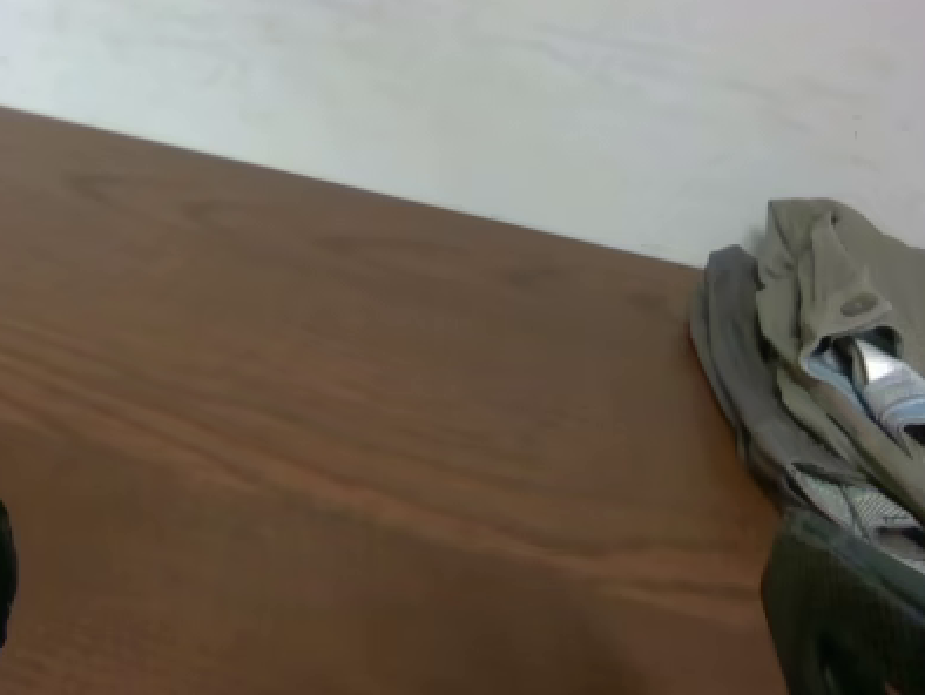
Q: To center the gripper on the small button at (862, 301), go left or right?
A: Right, no doubt.
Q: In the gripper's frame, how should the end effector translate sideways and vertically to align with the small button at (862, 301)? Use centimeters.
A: Shift 24 centimeters to the right and 9 centimeters down.
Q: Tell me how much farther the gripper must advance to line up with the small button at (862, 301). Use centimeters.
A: About 28 centimeters.
